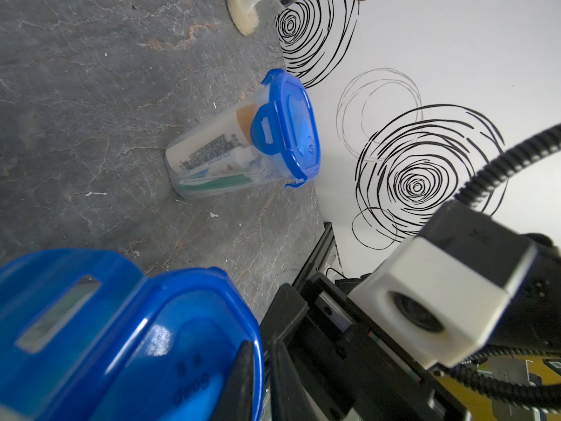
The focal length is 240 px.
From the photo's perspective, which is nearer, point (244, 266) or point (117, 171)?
point (117, 171)

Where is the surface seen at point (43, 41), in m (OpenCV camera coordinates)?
(-0.179, -0.119, 0.162)

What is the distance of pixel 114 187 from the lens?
0.633 ft

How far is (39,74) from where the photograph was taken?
0.16 meters

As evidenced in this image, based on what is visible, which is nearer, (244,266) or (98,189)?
(98,189)

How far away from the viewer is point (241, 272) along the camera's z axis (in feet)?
1.08

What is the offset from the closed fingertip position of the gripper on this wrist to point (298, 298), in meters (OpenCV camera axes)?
(0.019, -0.001, 0.052)

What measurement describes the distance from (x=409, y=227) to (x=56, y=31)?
0.73 metres

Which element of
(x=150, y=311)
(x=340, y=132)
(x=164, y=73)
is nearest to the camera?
(x=150, y=311)

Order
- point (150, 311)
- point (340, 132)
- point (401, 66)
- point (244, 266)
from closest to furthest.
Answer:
1. point (150, 311)
2. point (244, 266)
3. point (401, 66)
4. point (340, 132)

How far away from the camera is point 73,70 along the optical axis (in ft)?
0.58

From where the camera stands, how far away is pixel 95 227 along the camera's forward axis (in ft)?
0.58

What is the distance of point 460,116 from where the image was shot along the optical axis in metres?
0.55

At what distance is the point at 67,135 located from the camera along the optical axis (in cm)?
16.8

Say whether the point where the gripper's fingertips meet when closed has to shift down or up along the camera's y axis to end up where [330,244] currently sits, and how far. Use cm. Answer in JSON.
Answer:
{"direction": "down", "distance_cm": 4.0}

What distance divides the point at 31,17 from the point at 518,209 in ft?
2.69

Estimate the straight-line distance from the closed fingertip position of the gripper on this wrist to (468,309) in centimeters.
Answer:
7.2

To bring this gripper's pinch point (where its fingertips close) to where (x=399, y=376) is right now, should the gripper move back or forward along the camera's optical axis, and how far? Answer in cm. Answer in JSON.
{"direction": "forward", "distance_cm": 3.3}

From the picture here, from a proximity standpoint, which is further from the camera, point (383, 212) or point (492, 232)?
point (383, 212)

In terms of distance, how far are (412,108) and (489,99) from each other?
13.2 centimetres

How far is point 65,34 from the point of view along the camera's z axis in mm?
176

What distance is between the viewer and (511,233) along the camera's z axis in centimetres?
8.6

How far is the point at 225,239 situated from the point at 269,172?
148mm

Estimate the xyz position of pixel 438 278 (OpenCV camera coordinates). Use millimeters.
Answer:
(52, 21, 83)

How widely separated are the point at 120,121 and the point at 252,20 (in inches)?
13.06

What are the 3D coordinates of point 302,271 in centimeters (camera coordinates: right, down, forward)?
(4.4, 12.4, 51.1)

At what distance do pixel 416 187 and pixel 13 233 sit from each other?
0.71m
